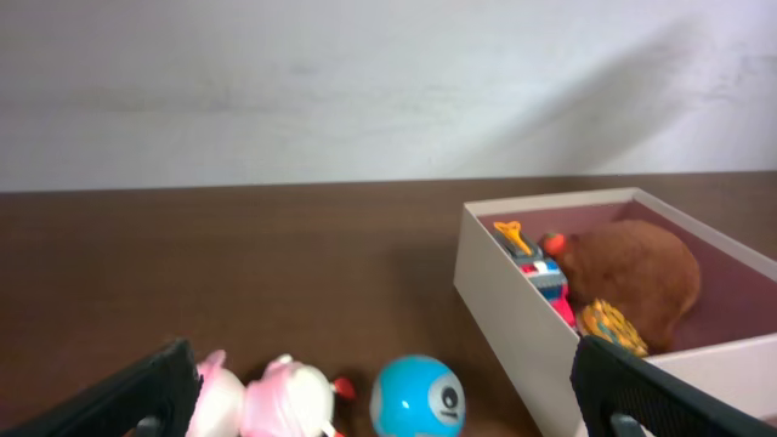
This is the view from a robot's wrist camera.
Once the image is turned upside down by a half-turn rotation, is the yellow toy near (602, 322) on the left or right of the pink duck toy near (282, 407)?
left
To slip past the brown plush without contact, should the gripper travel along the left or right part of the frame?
left
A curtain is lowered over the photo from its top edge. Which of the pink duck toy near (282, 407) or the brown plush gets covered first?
the brown plush
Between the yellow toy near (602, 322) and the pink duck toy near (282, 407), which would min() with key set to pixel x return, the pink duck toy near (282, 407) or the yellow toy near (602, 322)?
the pink duck toy
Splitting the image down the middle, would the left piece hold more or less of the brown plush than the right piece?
less
